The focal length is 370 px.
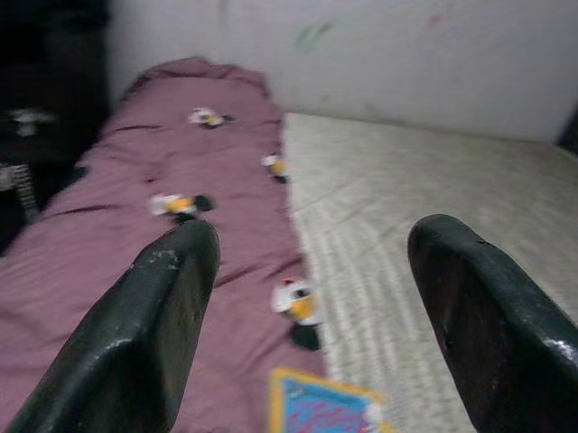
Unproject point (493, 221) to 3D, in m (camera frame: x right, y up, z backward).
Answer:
(0.499, -0.008, -0.900)

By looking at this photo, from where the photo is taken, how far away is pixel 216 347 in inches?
17.96

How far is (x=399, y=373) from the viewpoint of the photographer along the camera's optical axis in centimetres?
50.4

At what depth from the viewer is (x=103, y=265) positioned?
544mm

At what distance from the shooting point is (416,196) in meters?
0.95

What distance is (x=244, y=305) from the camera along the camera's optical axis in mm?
527

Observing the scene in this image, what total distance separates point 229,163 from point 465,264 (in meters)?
0.83

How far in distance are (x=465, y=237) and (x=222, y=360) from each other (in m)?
0.41

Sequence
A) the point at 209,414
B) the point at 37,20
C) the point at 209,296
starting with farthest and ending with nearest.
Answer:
the point at 37,20 → the point at 209,414 → the point at 209,296

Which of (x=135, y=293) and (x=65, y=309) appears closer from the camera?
(x=135, y=293)

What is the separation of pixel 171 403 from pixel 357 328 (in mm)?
520

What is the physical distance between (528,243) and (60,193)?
3.310ft

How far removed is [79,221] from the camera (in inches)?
24.61

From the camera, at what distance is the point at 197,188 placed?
30.38 inches

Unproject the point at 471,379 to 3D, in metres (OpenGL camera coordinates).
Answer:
(0.036, -0.032, -0.072)

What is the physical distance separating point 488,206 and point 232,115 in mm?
757

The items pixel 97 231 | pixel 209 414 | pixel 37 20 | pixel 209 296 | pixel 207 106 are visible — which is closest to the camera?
pixel 209 296

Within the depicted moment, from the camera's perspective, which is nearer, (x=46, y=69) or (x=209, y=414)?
(x=209, y=414)

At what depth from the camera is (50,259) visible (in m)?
0.54

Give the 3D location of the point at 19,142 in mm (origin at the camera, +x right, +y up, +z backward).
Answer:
(-700, 195, -944)

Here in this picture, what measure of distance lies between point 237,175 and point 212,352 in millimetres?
474

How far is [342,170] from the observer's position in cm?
100.5

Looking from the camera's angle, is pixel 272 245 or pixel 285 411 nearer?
pixel 285 411
